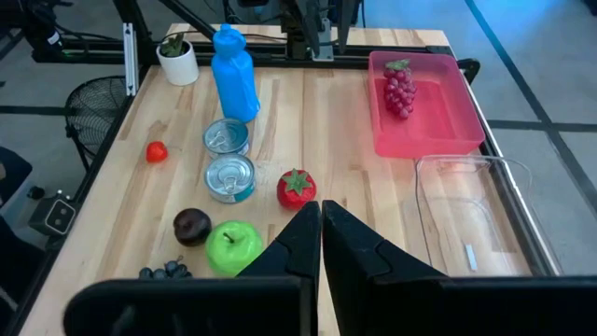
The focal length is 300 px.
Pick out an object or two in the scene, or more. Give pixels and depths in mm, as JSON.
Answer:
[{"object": "pink tray", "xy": [446, 131], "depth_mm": 620}]

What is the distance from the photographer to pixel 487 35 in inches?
93.72

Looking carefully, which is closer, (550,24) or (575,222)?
(575,222)

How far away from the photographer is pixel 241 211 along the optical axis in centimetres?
50.9

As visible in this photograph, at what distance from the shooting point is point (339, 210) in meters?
0.10

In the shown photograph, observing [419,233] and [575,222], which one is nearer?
[419,233]

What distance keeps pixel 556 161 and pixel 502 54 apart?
99.3 cm

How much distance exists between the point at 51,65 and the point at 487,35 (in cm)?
323.5

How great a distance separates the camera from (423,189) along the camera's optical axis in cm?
53.9

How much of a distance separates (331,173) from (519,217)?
0.32m

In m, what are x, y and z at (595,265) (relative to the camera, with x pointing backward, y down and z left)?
(-1.312, 0.437, -1.303)

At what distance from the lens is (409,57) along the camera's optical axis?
67.7 cm

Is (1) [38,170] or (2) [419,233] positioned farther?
(1) [38,170]

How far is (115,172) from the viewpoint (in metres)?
0.55

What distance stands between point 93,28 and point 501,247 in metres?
2.95

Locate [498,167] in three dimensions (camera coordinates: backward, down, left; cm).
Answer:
(-55.6, 0.4, -37.3)

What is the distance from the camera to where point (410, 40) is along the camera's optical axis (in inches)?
31.92

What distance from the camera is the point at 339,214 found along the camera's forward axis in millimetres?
93
